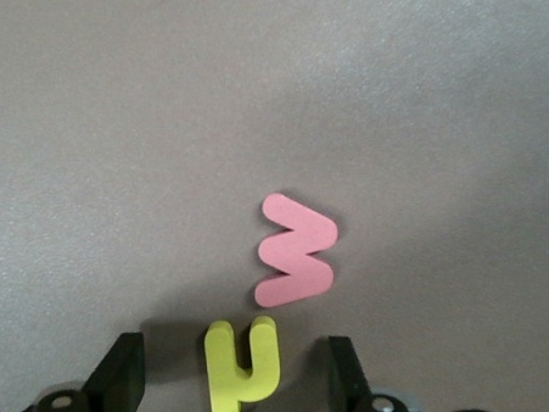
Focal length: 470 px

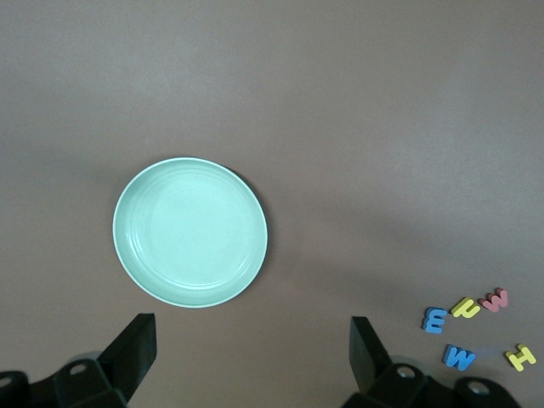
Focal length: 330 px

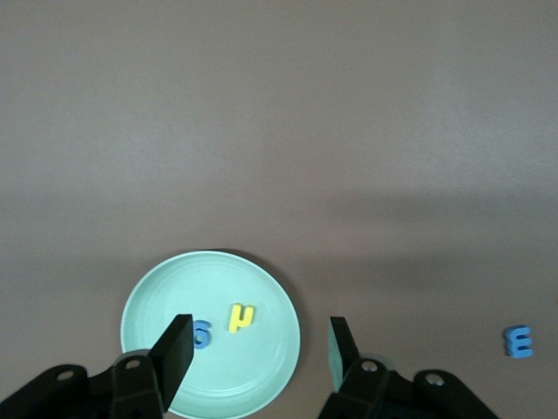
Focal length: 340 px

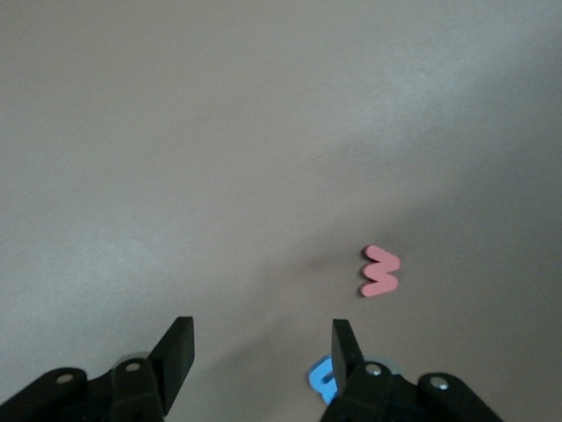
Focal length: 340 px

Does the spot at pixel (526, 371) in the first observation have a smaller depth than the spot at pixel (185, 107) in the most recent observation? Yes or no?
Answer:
Yes.
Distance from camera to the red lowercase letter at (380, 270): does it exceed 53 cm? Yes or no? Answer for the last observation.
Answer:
No.
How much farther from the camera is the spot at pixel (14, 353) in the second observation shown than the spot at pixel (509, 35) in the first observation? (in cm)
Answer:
33.2 cm.
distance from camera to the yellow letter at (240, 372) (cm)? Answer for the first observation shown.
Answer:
15.4 cm.
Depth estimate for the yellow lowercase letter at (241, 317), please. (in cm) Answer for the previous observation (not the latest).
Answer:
39.1 cm.
